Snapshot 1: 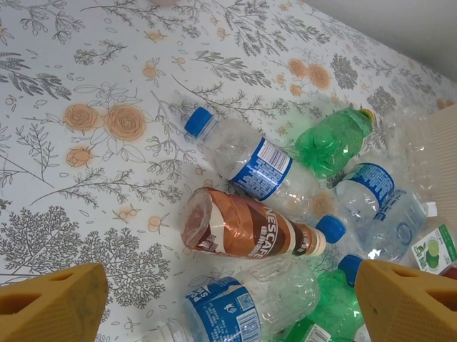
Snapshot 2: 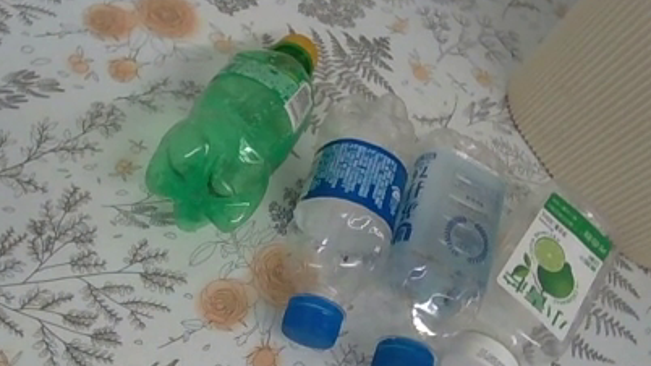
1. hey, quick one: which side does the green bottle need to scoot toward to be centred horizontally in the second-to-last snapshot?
Left
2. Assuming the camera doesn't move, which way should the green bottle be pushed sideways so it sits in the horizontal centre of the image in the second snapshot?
Right
